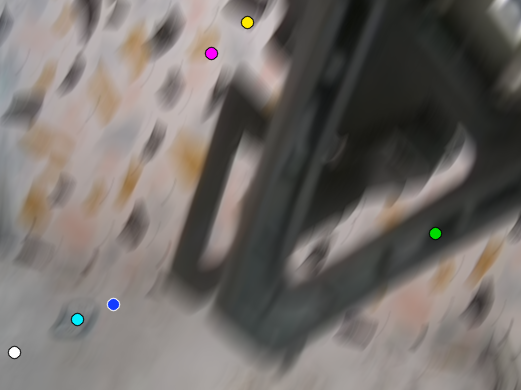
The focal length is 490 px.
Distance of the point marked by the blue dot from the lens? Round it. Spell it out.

sixty-one centimetres

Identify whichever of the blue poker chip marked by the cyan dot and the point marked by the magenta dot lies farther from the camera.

the point marked by the magenta dot

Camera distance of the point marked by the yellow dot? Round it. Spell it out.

sixty-five centimetres

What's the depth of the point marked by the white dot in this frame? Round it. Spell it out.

fifty-one centimetres

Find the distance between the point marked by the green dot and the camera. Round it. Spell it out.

ten centimetres

